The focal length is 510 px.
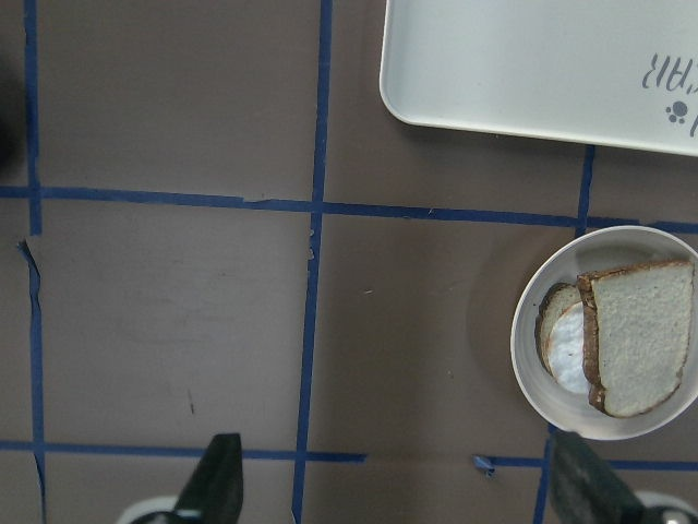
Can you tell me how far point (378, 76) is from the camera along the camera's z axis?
0.430 m

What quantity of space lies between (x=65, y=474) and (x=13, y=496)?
5.4cm

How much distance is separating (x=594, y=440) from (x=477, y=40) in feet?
1.289

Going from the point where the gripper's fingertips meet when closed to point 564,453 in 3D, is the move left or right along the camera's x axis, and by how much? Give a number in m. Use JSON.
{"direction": "right", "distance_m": 0.045}

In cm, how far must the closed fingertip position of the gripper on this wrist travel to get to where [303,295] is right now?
30.1

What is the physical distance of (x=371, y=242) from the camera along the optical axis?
45.1 cm

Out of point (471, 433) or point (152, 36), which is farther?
point (471, 433)

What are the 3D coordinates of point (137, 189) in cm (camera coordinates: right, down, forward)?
(-18.3, -6.4, 43.3)

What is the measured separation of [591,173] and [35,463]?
57.2cm

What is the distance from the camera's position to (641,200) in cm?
46.1

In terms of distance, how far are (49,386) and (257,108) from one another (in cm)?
31.0

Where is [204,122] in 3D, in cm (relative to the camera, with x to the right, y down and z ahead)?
(-12.5, -11.9, 42.8)

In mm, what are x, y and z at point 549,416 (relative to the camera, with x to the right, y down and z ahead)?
(179, 138, 458)

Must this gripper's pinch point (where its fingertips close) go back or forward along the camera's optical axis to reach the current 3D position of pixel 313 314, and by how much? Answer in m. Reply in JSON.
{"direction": "forward", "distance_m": 0.298}

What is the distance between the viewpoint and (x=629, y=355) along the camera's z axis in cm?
43.7

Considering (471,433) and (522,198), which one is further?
(471,433)

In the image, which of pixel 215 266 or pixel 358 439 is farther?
pixel 358 439

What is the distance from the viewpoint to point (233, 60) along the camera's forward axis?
0.422 metres

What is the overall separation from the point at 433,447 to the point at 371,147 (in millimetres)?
286

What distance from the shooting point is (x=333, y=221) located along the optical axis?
0.446 metres

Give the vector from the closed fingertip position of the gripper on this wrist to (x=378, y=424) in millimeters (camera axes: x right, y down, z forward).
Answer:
(13, 93, 317)

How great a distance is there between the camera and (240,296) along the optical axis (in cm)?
45.2

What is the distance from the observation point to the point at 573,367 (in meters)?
0.457

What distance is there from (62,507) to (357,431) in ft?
0.935

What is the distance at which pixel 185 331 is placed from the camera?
45.3 cm
